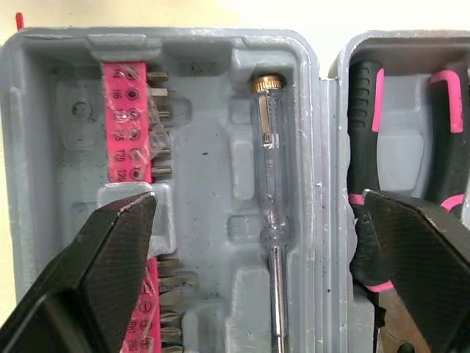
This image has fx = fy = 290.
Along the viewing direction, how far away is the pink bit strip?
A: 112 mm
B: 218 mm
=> A
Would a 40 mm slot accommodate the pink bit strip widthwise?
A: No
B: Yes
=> B
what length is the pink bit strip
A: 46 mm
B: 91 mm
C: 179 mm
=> A
